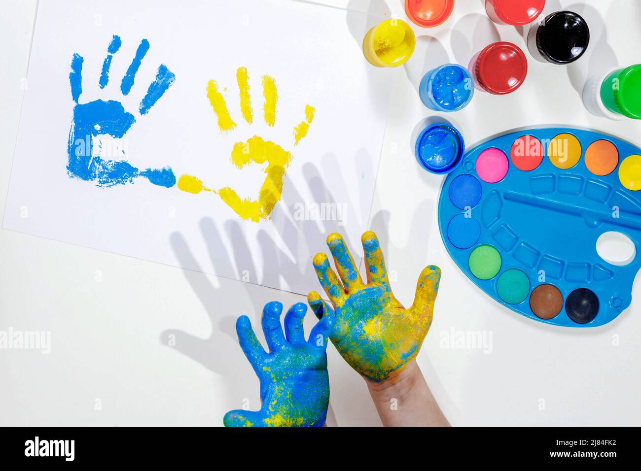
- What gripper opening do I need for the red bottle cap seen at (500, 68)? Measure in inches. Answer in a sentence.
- That'd be about 1.6 in.
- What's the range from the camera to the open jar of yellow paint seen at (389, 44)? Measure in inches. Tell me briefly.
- Somewhere near 21.6 in.
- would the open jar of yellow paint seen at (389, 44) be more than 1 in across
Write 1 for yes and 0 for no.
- 1
